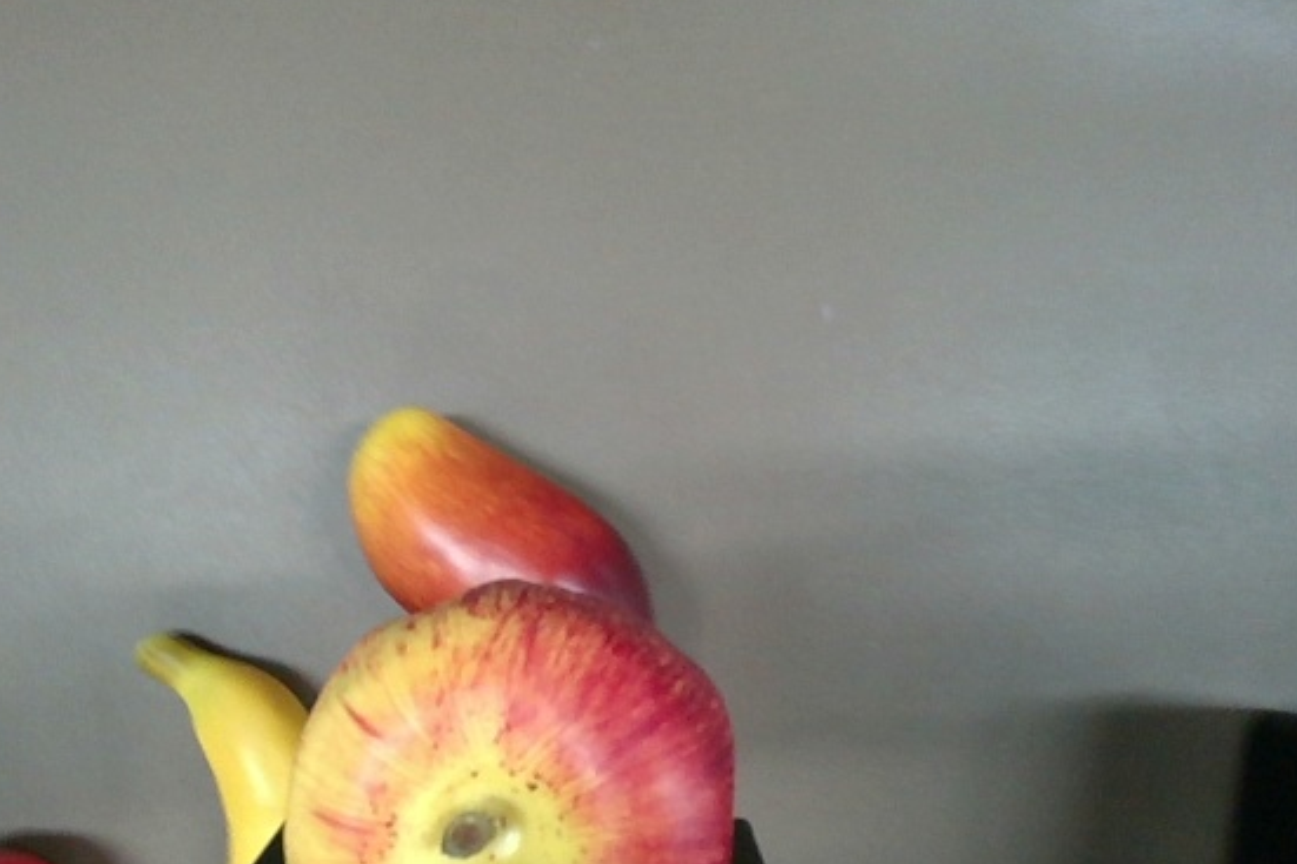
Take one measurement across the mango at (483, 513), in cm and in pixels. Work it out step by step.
Actual size ≈ 8.4 cm
Edge pixels: (350, 505), (606, 521)
Size in pixels = √((606 − 350)² + (521 − 505)²) = 256 px
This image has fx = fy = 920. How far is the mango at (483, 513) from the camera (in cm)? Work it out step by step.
Distance from the camera = focal length × actual size ÷ size in pixels = 920 × 8.4 ÷ 256 = 30.2 cm
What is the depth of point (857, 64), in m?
0.329
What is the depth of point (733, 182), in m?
0.332
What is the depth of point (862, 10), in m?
0.329
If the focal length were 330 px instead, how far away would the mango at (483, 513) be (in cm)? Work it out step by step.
Distance from the camera = focal length × actual size ÷ size in pixels = 330 × 8.4 ÷ 256 = 10.8 cm
